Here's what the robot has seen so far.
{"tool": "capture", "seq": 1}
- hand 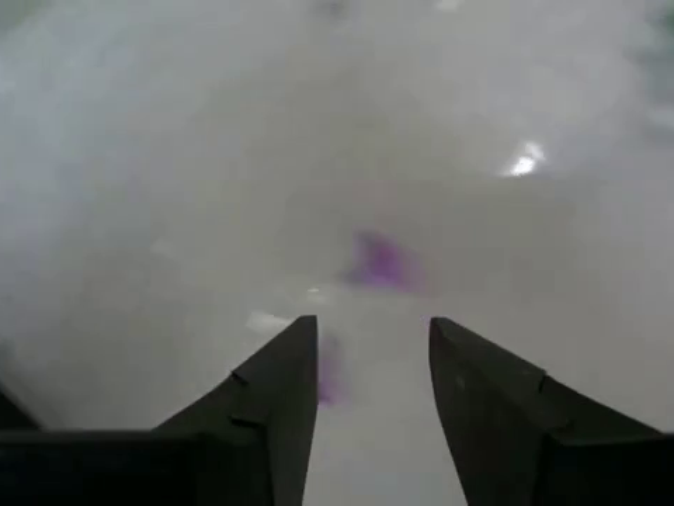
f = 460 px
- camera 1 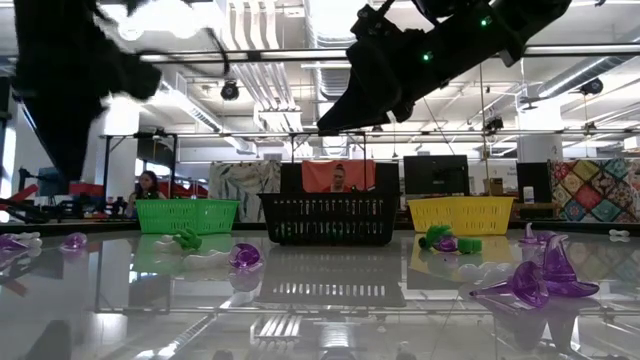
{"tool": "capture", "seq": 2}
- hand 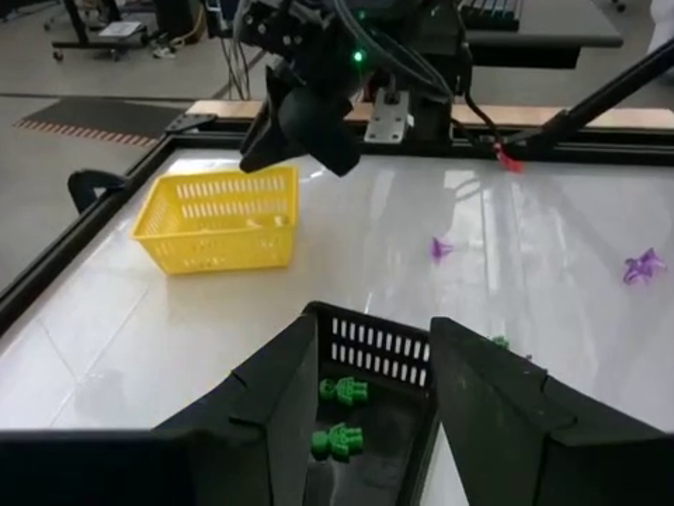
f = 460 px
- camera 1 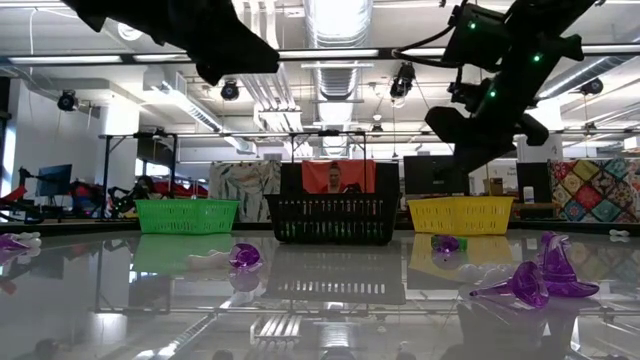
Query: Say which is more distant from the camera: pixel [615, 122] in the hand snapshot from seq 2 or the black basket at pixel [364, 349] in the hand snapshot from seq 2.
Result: Pixel [615, 122] in the hand snapshot from seq 2
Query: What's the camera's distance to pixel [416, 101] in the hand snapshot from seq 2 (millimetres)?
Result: Approx. 588 mm
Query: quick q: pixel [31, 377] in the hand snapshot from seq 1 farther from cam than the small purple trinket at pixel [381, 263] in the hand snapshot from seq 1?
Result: Yes
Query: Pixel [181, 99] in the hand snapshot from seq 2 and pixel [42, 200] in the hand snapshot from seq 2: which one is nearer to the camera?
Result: Pixel [42, 200] in the hand snapshot from seq 2
